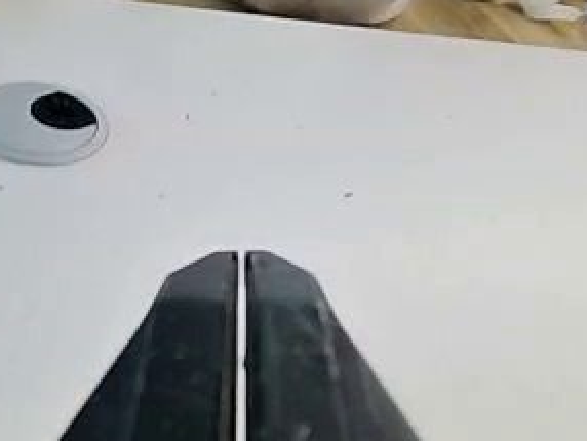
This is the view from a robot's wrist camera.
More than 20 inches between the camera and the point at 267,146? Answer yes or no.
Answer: No
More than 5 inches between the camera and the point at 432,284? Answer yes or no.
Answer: Yes
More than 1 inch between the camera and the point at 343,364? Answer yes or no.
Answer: Yes
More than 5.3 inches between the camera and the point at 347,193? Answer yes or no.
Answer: Yes
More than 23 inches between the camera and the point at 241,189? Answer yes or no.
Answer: No
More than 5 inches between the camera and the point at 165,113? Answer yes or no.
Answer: Yes
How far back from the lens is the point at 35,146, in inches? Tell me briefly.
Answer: The point at 35,146 has a depth from the camera of 10 inches.
